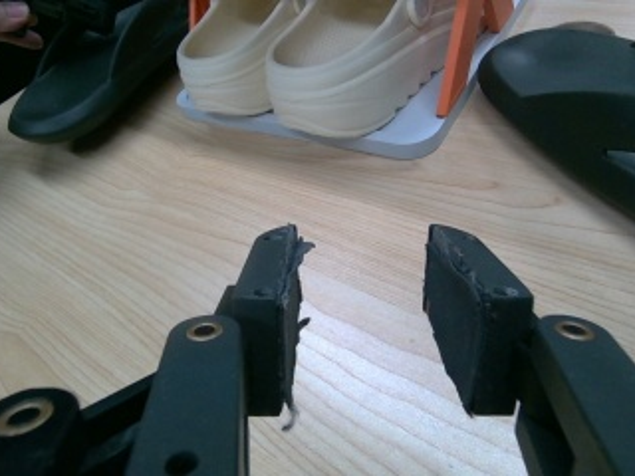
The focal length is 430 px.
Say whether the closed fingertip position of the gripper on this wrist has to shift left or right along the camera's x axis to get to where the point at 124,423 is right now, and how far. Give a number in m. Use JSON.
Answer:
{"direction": "left", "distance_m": 0.041}

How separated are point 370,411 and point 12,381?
20.1cm

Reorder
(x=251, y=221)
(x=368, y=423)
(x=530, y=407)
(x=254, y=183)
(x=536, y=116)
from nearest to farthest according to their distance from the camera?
1. (x=530, y=407)
2. (x=368, y=423)
3. (x=536, y=116)
4. (x=251, y=221)
5. (x=254, y=183)

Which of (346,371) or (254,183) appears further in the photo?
(254,183)

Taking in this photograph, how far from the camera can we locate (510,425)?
165mm

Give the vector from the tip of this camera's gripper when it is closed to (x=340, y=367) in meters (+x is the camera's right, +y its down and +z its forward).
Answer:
(-0.001, 0.053, 0.086)

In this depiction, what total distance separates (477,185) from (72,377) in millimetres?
248

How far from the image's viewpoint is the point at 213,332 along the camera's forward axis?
7.3 centimetres

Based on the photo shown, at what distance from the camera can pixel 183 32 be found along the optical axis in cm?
42.4

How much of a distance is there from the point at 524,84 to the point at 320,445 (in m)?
0.225

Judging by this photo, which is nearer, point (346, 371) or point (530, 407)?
point (530, 407)

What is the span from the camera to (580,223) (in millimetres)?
213

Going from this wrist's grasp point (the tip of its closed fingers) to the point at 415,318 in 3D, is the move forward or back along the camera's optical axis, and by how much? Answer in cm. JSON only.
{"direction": "forward", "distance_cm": 9.2}

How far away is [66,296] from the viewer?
0.275 m

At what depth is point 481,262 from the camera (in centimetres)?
8.4

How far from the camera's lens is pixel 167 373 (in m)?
0.062

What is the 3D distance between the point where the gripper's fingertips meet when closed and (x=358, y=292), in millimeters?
112

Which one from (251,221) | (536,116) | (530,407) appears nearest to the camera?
(530,407)

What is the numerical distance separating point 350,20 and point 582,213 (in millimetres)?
213

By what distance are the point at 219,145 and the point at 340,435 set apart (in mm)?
238

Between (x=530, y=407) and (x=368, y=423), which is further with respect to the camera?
(x=368, y=423)

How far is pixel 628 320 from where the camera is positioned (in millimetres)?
178

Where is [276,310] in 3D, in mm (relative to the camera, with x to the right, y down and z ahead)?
(-7, 12, 74)

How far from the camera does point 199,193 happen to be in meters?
0.307

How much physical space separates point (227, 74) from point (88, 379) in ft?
0.685

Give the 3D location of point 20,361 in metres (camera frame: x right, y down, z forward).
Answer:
(-0.170, 0.071, 0.250)

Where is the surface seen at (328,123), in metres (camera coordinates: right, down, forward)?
(0.007, -0.071, 0.267)
